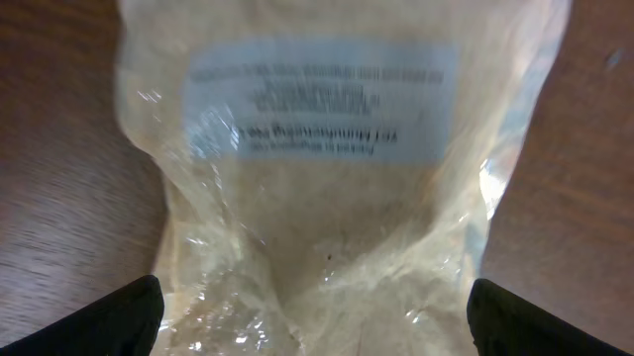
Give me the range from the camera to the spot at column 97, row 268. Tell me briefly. Somewhere near 13.3 cm.
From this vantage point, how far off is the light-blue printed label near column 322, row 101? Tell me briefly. About 11.7 cm from the camera.
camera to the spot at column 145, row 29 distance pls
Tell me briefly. Estimated at 11.6 cm.
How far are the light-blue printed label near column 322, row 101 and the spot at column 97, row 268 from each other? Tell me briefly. The distance is about 11.5 cm.
